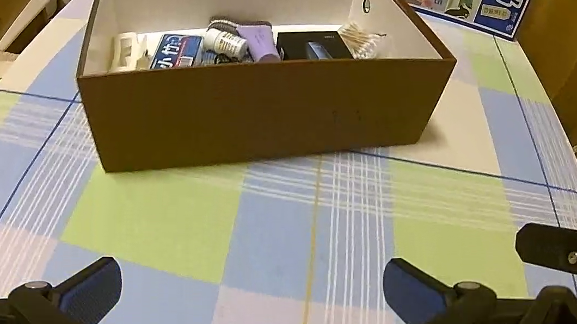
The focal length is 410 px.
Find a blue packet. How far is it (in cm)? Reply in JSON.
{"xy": [176, 56], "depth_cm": 45.7}
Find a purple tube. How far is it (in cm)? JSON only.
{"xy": [258, 42], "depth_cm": 46.8}
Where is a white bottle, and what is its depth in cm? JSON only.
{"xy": [228, 39], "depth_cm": 45.9}
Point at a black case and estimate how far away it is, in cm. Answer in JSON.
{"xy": [312, 49], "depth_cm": 46.0}
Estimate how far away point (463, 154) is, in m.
0.44
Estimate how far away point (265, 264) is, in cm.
33.7
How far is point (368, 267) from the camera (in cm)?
33.9
